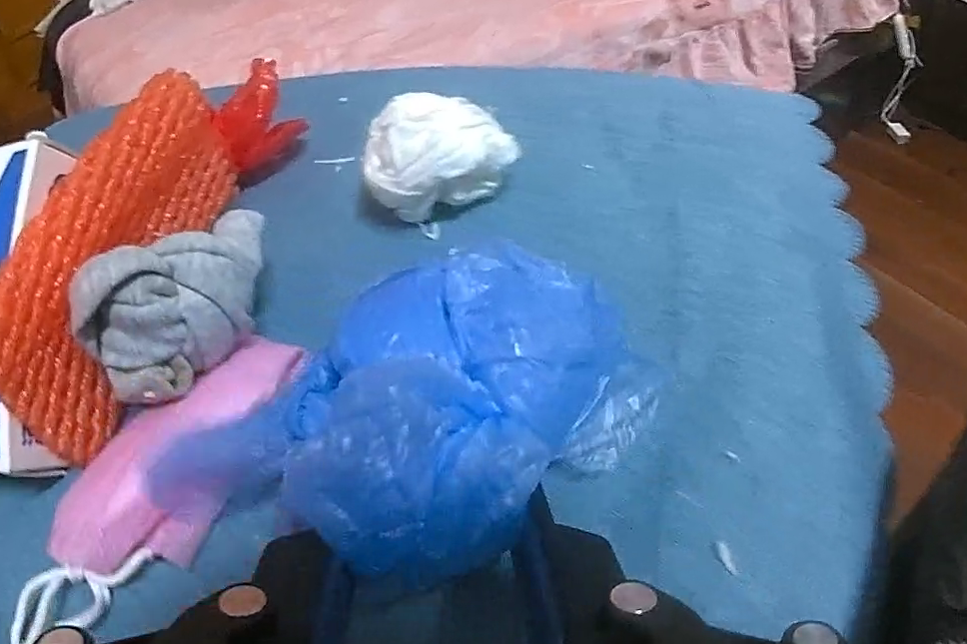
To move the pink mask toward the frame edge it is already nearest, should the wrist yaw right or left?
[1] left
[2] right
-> 2
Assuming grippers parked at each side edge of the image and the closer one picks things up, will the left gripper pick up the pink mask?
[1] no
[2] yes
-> 2
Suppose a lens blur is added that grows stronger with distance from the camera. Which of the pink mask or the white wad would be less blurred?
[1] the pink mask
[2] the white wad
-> 1
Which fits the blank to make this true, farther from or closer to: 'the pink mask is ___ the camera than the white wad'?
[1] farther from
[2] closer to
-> 2
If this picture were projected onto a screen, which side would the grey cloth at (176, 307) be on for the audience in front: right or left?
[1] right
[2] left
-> 2
